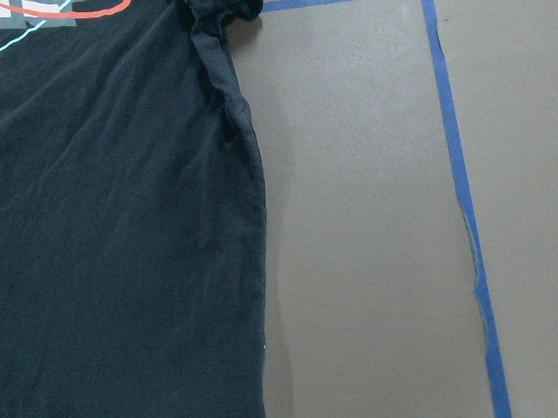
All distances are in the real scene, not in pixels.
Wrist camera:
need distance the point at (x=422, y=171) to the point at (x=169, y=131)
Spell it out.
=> twenty centimetres
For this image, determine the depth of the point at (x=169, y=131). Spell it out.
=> thirty-two centimetres
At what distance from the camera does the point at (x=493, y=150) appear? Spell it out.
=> twenty-nine centimetres
